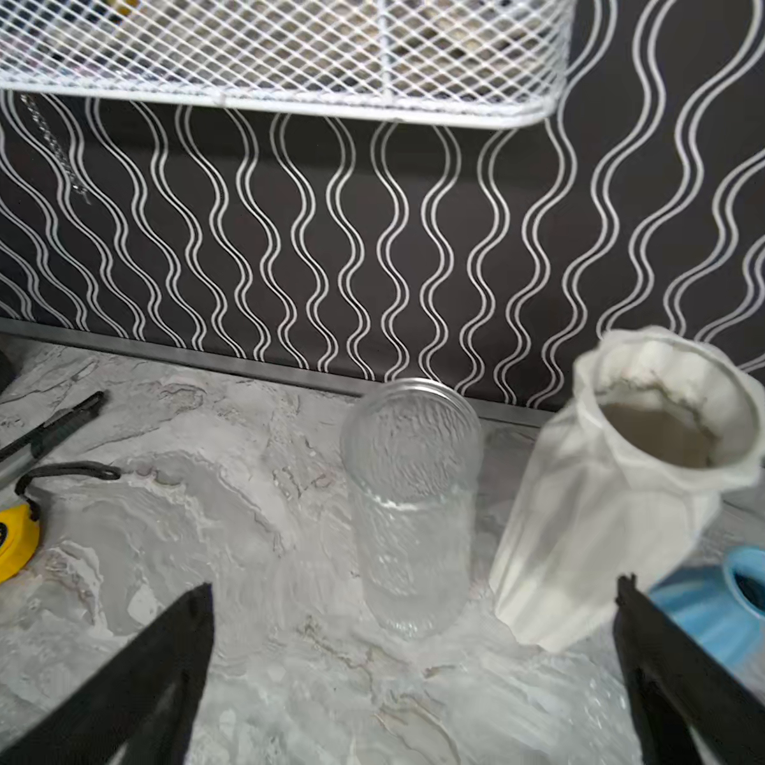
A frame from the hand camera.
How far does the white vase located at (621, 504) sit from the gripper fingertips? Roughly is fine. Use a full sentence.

The separation between the fingertips and the white vase located at (621, 504) measures 4 inches.

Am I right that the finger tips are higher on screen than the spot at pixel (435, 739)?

Yes.

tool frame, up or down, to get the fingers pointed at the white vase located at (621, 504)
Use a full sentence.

For pointing at the white vase located at (621, 504), the required vertical shift in the tool frame is down.

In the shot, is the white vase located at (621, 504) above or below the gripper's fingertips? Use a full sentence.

In the shot, the white vase located at (621, 504) is above the gripper's fingertips.

